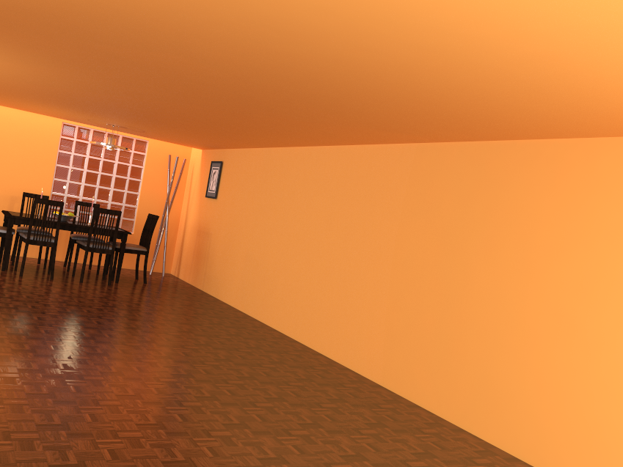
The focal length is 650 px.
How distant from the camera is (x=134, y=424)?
9.65 ft

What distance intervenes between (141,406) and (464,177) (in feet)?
7.69

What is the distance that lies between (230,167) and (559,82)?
5.50m

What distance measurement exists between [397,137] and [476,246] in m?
1.01

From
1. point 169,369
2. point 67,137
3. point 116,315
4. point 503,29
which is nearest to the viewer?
point 503,29

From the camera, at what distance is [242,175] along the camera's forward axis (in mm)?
7221

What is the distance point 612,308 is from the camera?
3.06 m

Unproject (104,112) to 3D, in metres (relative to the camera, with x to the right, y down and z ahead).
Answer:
(-1.95, -1.14, 6.17)

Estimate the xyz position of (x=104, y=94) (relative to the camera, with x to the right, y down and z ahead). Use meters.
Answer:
(-1.55, -1.05, 4.92)

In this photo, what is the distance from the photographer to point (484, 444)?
355 centimetres

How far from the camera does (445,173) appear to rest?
4.26 meters

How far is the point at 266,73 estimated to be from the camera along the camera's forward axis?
318 centimetres

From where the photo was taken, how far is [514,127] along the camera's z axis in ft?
11.1

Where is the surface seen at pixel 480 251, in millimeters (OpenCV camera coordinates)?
(1009, 105, 3873)

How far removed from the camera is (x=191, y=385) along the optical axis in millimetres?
3711

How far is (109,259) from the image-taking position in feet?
25.3

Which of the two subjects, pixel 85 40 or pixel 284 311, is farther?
pixel 284 311

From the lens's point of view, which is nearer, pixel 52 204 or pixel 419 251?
pixel 419 251

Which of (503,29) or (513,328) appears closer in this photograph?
(503,29)

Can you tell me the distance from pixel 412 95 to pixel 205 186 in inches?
215

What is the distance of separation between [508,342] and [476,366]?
28cm

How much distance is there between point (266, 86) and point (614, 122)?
173 cm

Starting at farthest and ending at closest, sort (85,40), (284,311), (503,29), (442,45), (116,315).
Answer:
1. (284,311)
2. (116,315)
3. (85,40)
4. (442,45)
5. (503,29)
